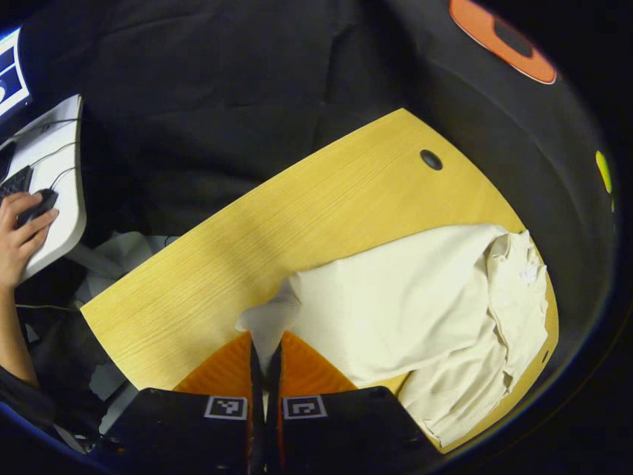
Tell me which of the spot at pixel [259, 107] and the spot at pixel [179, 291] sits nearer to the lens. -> the spot at pixel [179, 291]
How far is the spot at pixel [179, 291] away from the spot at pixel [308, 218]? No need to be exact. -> 7 inches
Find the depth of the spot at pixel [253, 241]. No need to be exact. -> 10 inches
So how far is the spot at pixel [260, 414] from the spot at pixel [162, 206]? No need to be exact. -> 43 inches
